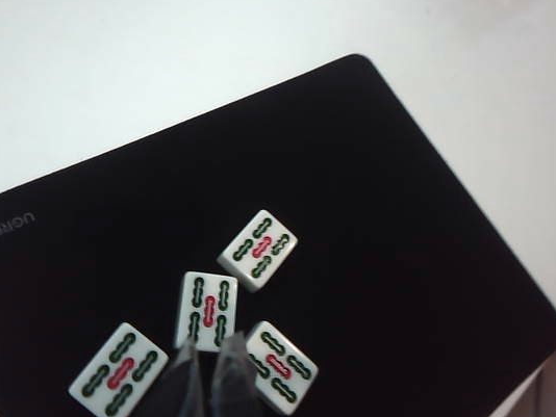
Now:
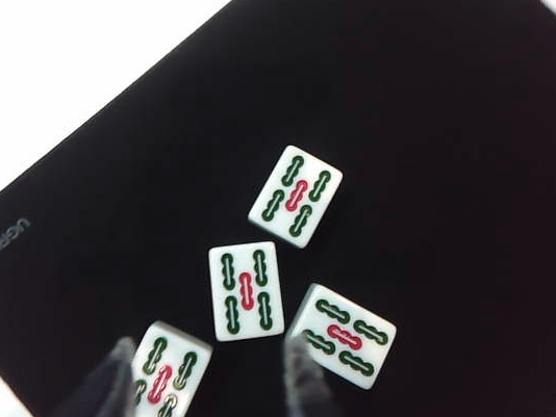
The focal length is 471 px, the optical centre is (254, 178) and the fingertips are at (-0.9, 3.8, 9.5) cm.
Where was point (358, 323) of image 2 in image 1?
[290, 357]
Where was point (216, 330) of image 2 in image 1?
[177, 337]
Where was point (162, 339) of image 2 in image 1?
[132, 335]
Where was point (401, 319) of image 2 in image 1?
[324, 363]
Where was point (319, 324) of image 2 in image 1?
[260, 352]
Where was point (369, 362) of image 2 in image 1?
[293, 391]
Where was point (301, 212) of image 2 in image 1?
[263, 260]
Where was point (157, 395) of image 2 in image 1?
[116, 382]
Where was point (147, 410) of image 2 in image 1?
[104, 393]
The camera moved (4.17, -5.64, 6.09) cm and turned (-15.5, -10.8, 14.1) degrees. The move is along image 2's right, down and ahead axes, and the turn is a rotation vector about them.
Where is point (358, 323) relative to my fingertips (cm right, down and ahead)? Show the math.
Match in image 1: (290, 357)
Lens distortion: small
With the camera's turn undone = (290, 357) rotated by (15.5, 10.8, -14.1) degrees = (403, 202)
Shift in y = 202 − 323 = -121 px
Pixels from centre = 202 − 178 = 24 px
Depth = (focal length × move down − pixels from centre × move ahead) / shift = (471 × (-5.64) − 24 × 6.09) / (-121) = (-2656.44 − 146.16) / (-121) = -2802.6 / (-121) = 23.2 cm
Right of the camera = (x − centre x) × depth / focal length = (358 − 254) × 23.2 / 471 = 5.1 cm
Down from the camera = (y − centre y) × depth / focal length = (323 − 178) × 23.2 / 471 = 7.1 cm
Offset = (right, down, depth) − fingertips = (5.1, 7.1, 23.2) − (-0.9, 3.8, 9.5) = (6.0, 3.3, 13.7) cm
Would the fingertips close on that exact spot? no
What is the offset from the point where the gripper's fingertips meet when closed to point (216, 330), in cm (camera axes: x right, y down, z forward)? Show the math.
Match in image 1: (177, 337)
Lens distortion: small
With the camera's turn undone = (177, 337) rotated by (15.5, 10.8, -14.1) degrees = (291, 207)
Shift in y = 207 − 330 = -123 px
Pixels from centre = 207 − 178 = 29 px
Depth = (focal length × move down − pixels from centre × move ahead) / shift = (471 × (-5.64) − 29 × 6.09) / (-123) = (-2656.44 − 176.61) / (-123) = -2833.05 / (-123) = 23.0 cm
Right of the camera = (x − centre x) × depth / focal length = (216 − 254) × 23.0 / 471 = -1.9 cm
Down from the camera = (y − centre y) × depth / focal length = (330 − 178) × 23.0 / 471 = 7.4 cm
Offset = (right, down, depth) − fingertips = (-1.9, 7.4, 23.0) − (-0.9, 3.8, 9.5) = (-1.0, 3.6, 13.5) cm
Would the fingertips close on that exact spot? no
